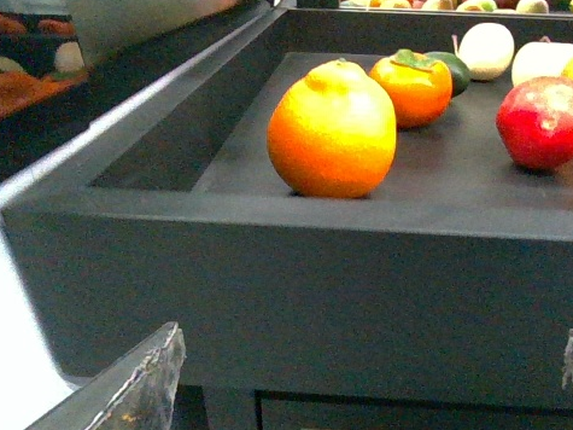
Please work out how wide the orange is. Approx. 8.7 centimeters
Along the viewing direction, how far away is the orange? Approx. 28.5 centimeters
